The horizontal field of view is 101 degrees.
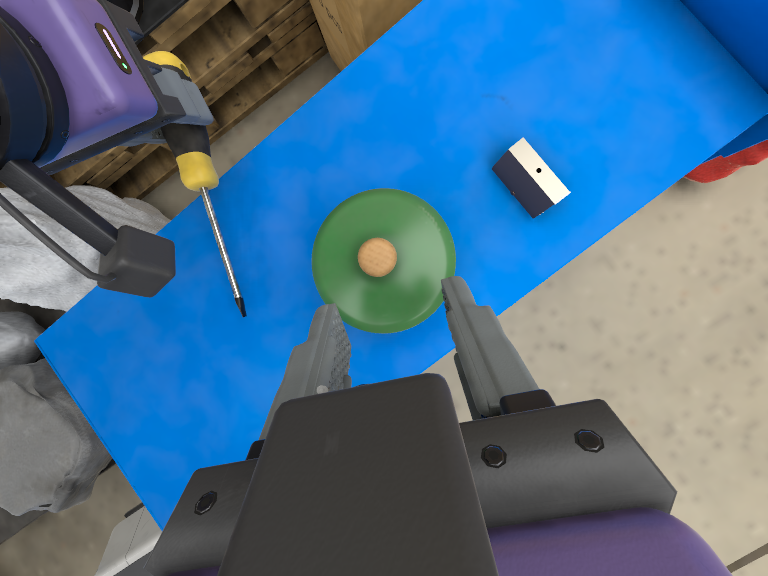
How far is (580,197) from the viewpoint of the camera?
0.261 meters

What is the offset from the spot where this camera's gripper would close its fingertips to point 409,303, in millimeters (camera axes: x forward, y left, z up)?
(28, -10, 4)

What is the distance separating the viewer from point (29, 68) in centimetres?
11.4

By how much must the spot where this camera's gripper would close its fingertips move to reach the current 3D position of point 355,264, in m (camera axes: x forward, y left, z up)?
(0.029, 0.022, 0.027)

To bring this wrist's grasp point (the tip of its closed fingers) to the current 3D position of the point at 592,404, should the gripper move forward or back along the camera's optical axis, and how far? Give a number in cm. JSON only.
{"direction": "back", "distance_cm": 9.2}

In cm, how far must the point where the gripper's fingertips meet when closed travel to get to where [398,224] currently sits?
5.8

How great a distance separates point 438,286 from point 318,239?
7.9 cm

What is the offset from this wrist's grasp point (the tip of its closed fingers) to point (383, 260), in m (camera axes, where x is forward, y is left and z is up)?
(0.009, 0.005, 0.028)

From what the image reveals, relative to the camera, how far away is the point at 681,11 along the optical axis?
0.253 m

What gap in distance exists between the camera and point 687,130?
0.827 ft

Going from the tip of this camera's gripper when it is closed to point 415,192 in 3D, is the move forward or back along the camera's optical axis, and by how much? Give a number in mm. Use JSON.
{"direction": "forward", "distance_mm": 118}

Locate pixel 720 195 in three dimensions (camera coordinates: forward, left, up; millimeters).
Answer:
(585, -624, 172)

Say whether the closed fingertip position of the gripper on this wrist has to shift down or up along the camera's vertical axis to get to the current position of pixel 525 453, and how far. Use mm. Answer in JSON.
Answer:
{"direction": "down", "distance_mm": 18}

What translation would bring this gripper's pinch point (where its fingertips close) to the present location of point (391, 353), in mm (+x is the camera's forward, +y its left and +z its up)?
(120, -2, -45)

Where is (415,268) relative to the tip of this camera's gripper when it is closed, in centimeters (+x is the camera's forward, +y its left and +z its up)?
(2.6, -1.4, 2.5)

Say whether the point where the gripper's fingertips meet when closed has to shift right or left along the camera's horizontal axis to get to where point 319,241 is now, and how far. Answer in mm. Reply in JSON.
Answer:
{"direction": "left", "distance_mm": 44}

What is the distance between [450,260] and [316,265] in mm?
81

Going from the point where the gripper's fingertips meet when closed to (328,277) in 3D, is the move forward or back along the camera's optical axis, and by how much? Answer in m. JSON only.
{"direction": "forward", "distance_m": 0.034}

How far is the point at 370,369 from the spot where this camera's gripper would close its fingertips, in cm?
13.7

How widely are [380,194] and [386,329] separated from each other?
0.267 feet
